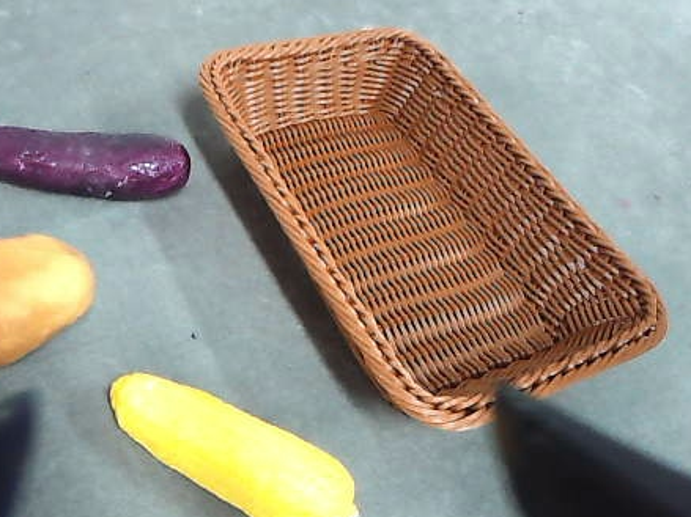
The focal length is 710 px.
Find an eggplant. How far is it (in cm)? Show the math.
Pixel: (62, 159)
Edges: (42, 190), (47, 130)
Size in the image = √((47 - 42)² + (190 - 130)²) = 60 px
Real size ≈ 3.8 cm
Depth = focal length · real size / size in the image = 710 · 3.8 / 60 = 45.0 cm
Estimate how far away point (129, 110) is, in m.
0.527
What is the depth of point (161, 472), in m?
0.361
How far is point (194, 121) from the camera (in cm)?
53.6
